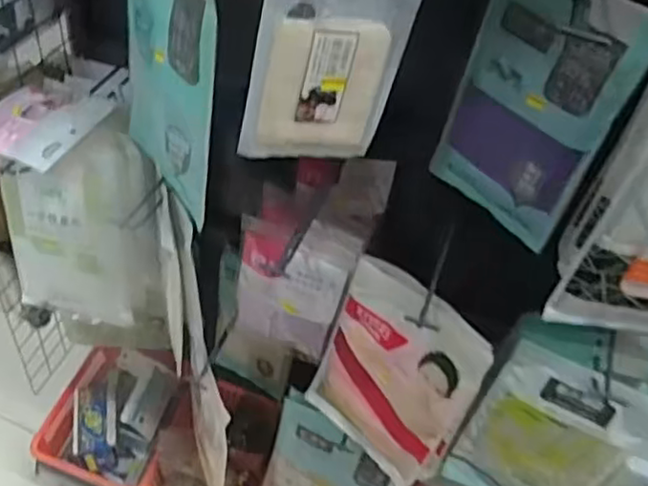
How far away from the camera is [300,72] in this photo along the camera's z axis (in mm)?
564

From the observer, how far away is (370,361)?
864 mm

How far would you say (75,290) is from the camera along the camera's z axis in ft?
3.208

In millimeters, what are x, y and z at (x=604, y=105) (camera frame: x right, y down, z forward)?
(250, -124, 625)

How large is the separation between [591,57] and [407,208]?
1.452 feet

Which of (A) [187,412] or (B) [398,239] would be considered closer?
(B) [398,239]

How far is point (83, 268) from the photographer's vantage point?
95.3 centimetres

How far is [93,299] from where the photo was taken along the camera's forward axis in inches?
38.74

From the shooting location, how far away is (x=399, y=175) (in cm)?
101.8

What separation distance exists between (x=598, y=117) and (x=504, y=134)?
0.346 feet

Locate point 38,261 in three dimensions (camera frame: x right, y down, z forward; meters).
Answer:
(-0.433, 0.028, 0.964)

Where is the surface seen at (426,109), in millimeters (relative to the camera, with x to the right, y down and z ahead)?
(142, -188, 947)

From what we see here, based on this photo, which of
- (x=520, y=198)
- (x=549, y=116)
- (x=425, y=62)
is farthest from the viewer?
(x=425, y=62)

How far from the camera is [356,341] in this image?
868 millimetres

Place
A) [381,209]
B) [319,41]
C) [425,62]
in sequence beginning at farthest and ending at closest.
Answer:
1. [381,209]
2. [425,62]
3. [319,41]

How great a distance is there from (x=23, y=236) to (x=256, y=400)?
0.687 metres

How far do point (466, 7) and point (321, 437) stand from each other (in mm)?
649

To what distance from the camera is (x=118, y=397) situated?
143.1cm

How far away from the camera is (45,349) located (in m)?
1.270

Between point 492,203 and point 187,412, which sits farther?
point 187,412

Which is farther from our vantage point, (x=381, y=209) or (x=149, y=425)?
(x=149, y=425)

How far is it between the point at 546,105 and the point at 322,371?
470 millimetres

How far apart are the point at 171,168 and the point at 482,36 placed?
355mm
